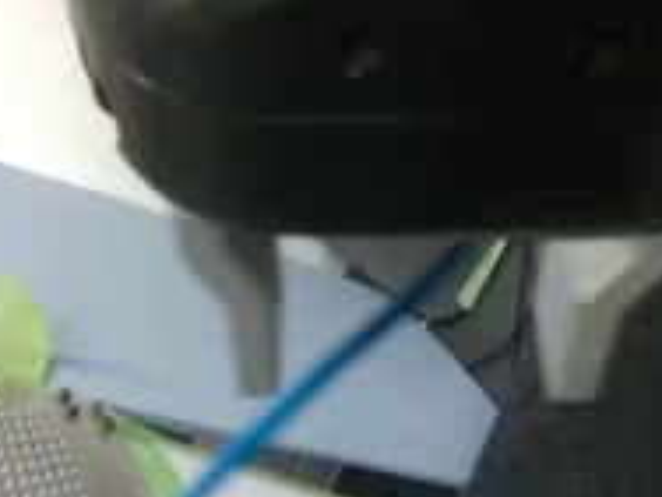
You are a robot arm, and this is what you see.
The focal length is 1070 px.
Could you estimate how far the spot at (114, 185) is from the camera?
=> 1.31 m
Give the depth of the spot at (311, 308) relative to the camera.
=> 1.27 m
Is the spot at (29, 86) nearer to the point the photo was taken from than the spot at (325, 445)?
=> no
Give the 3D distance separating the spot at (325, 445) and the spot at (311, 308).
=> 0.34 m
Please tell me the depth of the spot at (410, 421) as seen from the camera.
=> 1.09 m
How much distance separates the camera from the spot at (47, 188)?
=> 1.24 m
